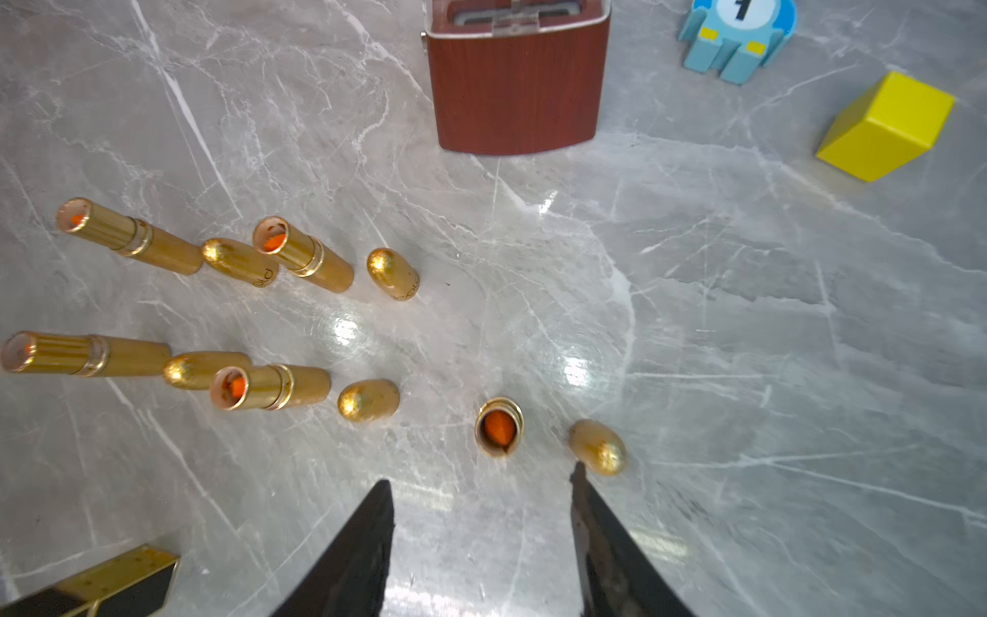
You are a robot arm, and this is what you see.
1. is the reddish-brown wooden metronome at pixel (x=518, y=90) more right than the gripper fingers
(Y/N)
Y
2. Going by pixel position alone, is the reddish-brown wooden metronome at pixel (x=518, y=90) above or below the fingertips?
The reddish-brown wooden metronome at pixel (x=518, y=90) appears above the fingertips in the picture.
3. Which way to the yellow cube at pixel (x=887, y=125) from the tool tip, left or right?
Right for the yellow cube at pixel (x=887, y=125).
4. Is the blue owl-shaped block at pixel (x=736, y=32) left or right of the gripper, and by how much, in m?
0.138 metres right, more or less.
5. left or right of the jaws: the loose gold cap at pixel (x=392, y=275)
Looks like left.
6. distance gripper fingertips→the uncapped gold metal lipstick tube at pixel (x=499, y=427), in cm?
Around 3.1 centimetres to the uncapped gold metal lipstick tube at pixel (x=499, y=427).
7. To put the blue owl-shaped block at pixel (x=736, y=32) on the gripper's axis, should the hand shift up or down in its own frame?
In the tool frame, the vertical direction toward the blue owl-shaped block at pixel (x=736, y=32) is up.
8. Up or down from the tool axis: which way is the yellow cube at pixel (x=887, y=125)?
To aim directly at the yellow cube at pixel (x=887, y=125), the end effector must shift, in its own frame, up.
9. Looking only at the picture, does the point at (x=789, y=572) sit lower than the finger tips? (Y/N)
Y.
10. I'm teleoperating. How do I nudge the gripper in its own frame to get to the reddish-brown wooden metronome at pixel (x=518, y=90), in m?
In the gripper frame, the offset from the fingertips to the reddish-brown wooden metronome at pixel (x=518, y=90) is 0.016 metres right, 0.099 metres up and 0.141 metres forward.
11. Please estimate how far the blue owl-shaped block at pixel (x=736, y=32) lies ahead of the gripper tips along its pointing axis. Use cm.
Close to 17.1 centimetres.
